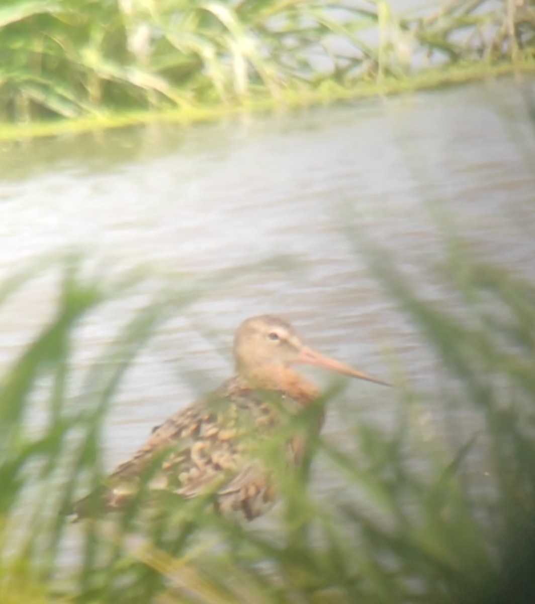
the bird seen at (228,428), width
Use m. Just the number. 0.10
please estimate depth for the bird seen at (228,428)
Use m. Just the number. 1.89
